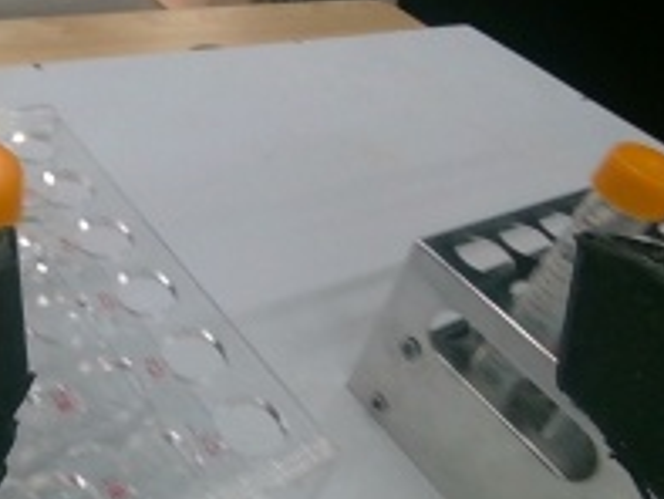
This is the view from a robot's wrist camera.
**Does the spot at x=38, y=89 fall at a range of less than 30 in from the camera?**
yes

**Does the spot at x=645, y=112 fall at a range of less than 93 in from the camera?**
yes

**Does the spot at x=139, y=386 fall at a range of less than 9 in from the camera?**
yes

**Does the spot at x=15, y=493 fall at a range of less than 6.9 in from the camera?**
yes

